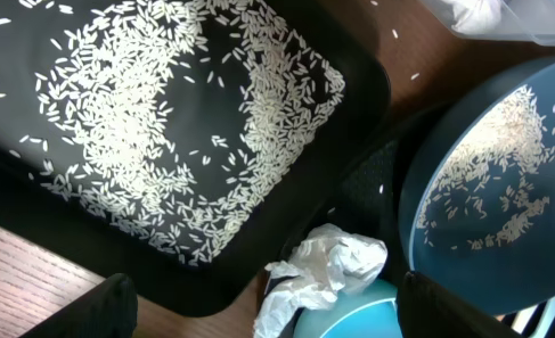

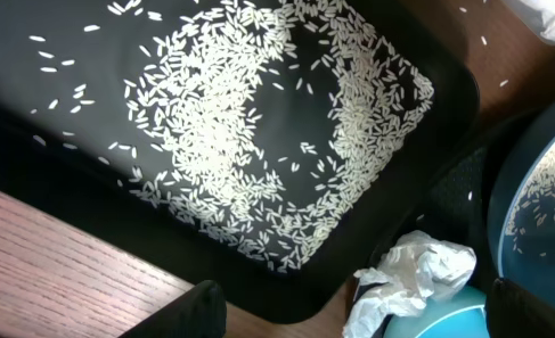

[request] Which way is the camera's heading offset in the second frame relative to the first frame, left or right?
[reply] left
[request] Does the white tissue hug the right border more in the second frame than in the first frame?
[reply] yes
